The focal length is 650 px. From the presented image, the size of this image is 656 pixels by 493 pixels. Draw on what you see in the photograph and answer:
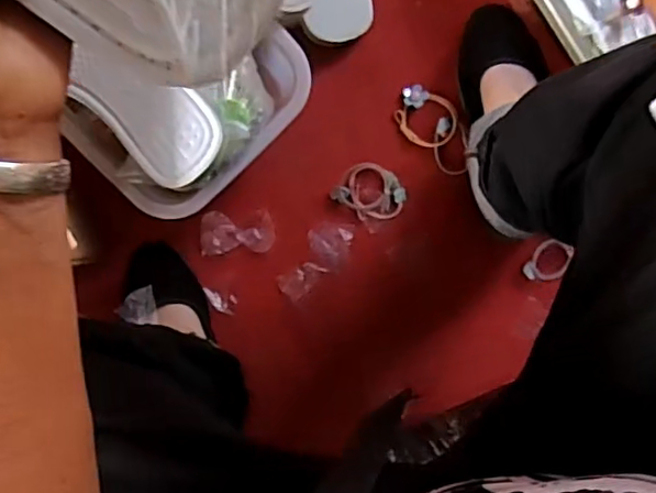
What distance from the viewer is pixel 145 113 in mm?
559

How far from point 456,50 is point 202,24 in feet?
1.760

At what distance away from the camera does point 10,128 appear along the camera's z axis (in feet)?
0.651

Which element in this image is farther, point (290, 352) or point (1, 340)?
point (290, 352)

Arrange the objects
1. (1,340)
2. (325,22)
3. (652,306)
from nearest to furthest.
(1,340), (652,306), (325,22)

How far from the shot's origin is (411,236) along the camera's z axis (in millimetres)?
698

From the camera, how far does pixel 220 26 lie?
20.8 cm

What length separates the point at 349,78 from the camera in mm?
683

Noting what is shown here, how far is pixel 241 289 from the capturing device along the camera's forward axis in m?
0.688

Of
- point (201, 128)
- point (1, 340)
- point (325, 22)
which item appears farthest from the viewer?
point (325, 22)

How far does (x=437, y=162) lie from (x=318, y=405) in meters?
0.287

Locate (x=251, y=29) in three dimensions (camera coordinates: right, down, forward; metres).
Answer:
(-0.026, -0.071, 0.213)

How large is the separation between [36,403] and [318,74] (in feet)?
1.715

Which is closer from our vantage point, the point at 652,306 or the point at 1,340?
the point at 1,340

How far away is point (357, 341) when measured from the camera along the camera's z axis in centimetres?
69.6

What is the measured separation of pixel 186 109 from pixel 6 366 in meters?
0.374

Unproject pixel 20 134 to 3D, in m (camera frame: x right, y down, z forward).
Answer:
(-0.098, -0.035, 0.202)

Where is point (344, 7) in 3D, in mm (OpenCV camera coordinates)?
(15, -244, 675)

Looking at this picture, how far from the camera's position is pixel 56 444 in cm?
22.4

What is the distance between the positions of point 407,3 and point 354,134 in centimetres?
14.3

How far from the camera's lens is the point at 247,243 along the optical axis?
0.689 meters

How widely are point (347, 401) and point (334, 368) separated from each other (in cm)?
3.8

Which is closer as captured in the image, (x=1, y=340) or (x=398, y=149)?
(x=1, y=340)
